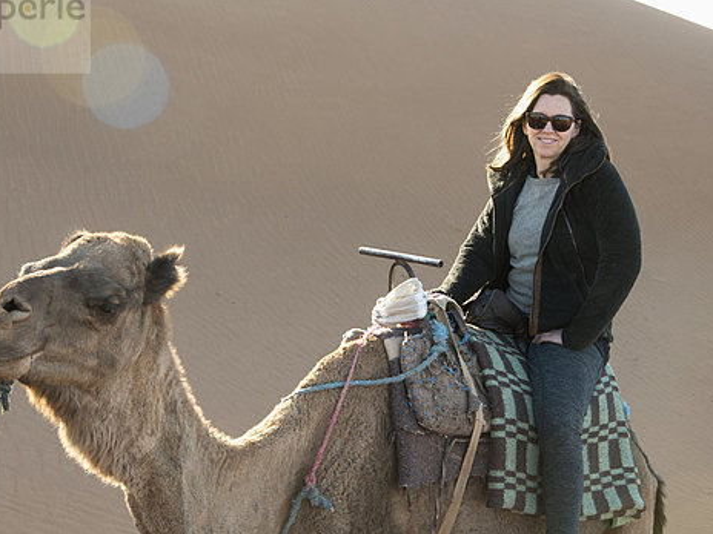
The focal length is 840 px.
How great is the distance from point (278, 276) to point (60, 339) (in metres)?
10.5

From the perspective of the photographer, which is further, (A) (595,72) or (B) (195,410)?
(A) (595,72)

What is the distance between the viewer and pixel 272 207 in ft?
49.6

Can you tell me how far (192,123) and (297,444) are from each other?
14.8 metres

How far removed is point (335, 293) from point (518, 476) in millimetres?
9549

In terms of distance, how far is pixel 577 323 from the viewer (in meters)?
3.38

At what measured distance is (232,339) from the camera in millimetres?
10884

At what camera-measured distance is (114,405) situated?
256 centimetres

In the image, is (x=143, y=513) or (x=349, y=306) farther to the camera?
(x=349, y=306)

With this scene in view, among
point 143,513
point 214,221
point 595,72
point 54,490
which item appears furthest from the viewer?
point 595,72

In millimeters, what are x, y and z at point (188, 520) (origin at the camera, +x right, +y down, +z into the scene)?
(-549, 829, 2711)

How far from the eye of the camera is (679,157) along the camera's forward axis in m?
19.5

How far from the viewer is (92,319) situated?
96.3 inches

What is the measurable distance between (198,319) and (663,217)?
10.6m

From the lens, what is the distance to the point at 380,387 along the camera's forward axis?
10.9 feet

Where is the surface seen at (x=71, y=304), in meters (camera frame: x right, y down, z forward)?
(-0.83, 0.11, 2.39)

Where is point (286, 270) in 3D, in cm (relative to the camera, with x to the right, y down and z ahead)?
(-110, 6, 1311)

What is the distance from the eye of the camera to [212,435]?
9.66 feet

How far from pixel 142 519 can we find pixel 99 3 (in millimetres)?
19402

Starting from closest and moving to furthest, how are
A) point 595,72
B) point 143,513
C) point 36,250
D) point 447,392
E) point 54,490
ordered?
point 143,513
point 447,392
point 54,490
point 36,250
point 595,72

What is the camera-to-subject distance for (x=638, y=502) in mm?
3468

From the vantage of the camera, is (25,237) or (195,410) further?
(25,237)

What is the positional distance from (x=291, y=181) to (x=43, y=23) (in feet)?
24.2
